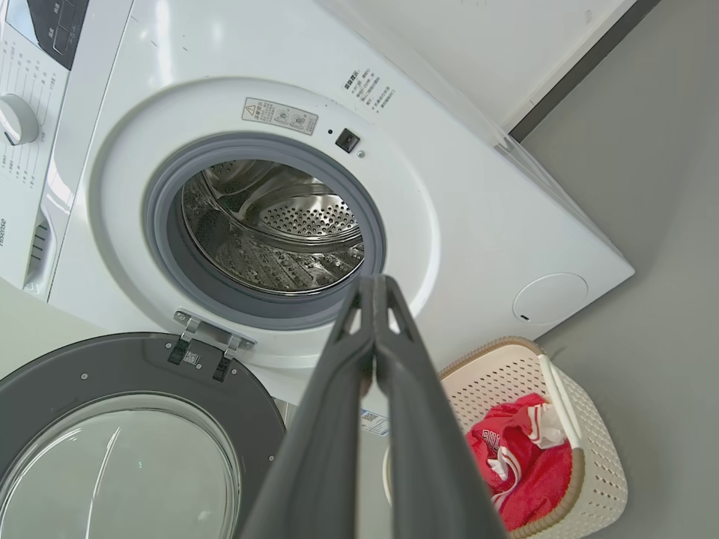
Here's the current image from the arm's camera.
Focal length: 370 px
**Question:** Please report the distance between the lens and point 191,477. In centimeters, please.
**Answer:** 53.7 cm.

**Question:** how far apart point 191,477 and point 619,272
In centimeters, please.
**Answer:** 69.5 cm.

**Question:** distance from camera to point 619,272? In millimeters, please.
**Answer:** 533 mm.

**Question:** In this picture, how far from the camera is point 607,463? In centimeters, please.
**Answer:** 41.3 cm.

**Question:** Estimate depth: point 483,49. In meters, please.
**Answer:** 0.859 m.

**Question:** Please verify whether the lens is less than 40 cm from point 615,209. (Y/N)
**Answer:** N.

